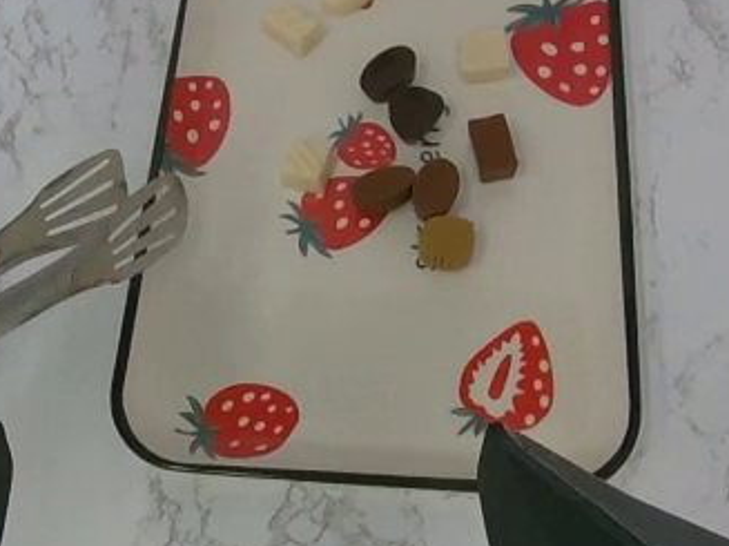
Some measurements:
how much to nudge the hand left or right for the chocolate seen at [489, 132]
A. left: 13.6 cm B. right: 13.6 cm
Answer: B
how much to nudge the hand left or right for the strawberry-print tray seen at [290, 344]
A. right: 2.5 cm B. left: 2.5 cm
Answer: A
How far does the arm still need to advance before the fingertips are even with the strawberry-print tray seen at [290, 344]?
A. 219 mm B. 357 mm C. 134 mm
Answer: A
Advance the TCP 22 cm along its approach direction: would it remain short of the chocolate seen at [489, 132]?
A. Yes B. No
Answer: A
